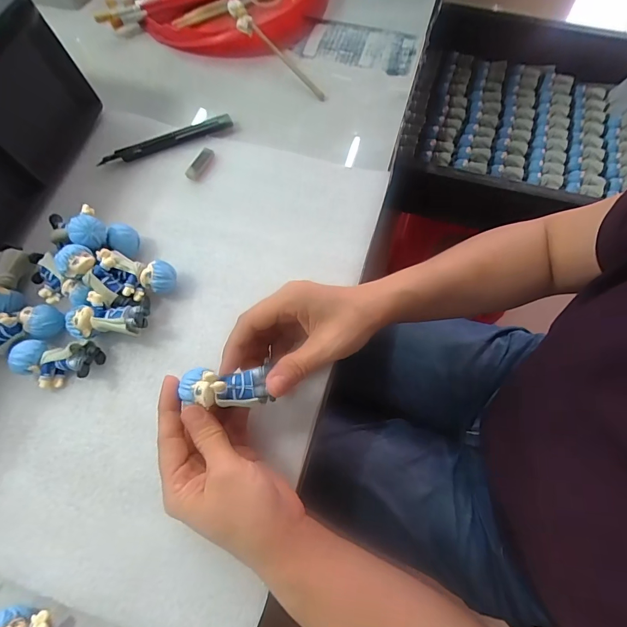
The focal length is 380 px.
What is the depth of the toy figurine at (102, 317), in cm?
31.1
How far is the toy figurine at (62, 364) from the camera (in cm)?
29.9
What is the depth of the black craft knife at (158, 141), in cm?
39.2
